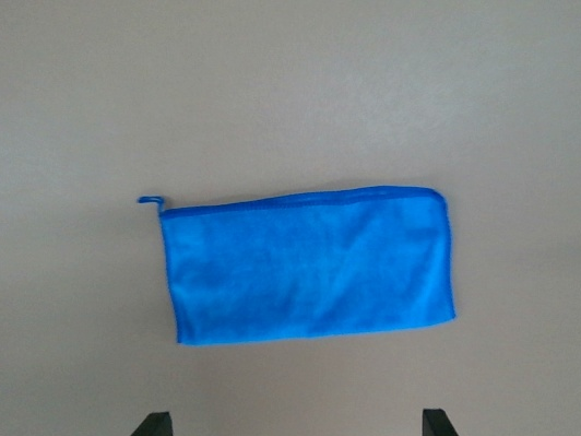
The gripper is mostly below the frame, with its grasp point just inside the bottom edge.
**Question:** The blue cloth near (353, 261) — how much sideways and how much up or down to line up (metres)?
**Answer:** 0.041 m right, then 0.031 m up

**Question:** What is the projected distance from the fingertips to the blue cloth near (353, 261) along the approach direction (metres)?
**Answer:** 0.272 m

